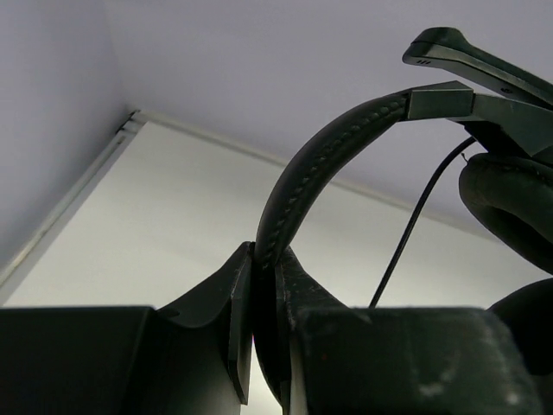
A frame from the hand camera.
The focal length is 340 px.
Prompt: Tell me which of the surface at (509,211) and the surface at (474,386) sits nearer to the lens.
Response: the surface at (474,386)

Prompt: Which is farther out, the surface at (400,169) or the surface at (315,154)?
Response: I'd go with the surface at (400,169).

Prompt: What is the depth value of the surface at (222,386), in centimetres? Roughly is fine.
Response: 6 cm, roughly.

